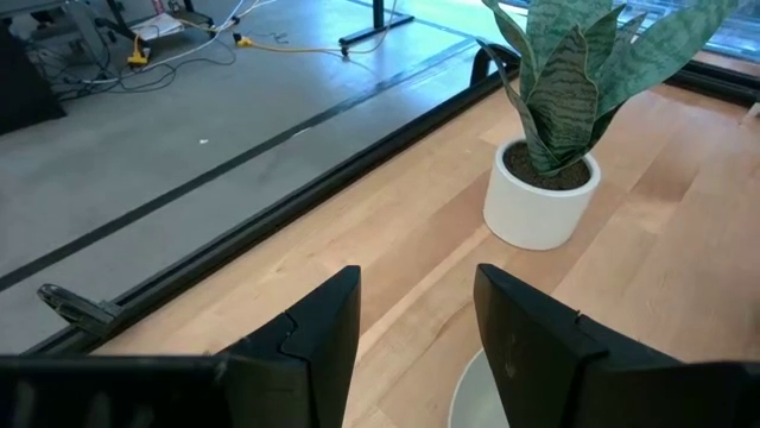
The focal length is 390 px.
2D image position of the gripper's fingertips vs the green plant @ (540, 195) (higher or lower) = Lower.
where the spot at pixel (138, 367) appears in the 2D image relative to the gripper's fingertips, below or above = Below.
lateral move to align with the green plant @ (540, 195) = 12.4 cm to the right.
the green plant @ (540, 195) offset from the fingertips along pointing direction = 22.0 cm.
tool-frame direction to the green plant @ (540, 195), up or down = Down.
